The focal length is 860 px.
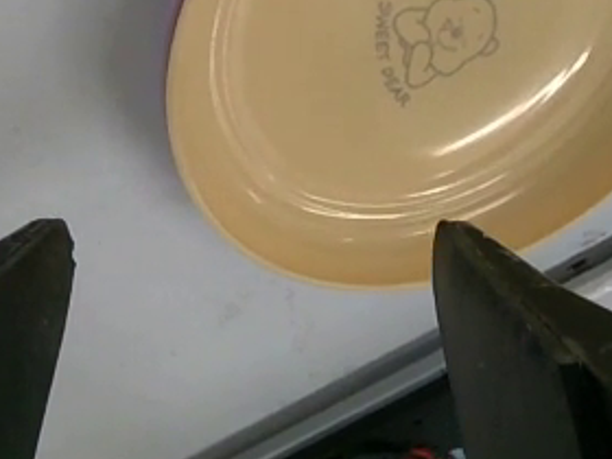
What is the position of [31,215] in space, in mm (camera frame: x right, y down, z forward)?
(-98, -5, 303)

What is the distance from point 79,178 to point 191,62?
0.252 ft

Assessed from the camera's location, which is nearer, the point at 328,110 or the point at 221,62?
the point at 221,62

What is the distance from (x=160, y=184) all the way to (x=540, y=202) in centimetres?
14.7

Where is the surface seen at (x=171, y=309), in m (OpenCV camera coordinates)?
(-0.057, 0.033, 0.366)

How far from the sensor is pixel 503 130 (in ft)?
1.065

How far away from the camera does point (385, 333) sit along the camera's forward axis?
43.3 cm

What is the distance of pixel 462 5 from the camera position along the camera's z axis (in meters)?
0.280

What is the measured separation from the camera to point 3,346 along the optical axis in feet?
0.375

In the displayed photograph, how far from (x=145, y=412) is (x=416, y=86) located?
21.3 centimetres

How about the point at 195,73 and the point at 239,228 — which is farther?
the point at 239,228

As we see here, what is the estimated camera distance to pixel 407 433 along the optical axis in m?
0.515

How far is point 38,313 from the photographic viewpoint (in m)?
0.130

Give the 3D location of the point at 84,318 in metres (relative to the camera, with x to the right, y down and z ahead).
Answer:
(-0.091, 0.036, 0.352)

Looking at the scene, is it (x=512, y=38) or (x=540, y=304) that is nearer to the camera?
(x=540, y=304)

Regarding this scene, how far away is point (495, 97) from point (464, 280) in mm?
204

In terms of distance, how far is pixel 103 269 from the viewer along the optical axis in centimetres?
33.5

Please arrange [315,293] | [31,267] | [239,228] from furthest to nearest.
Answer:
[315,293] > [239,228] > [31,267]

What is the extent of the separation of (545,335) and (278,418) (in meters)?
0.379

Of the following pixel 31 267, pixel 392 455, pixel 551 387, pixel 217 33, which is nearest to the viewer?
pixel 551 387

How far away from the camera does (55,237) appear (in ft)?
0.461

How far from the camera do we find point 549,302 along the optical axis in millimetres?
103

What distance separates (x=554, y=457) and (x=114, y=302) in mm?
285
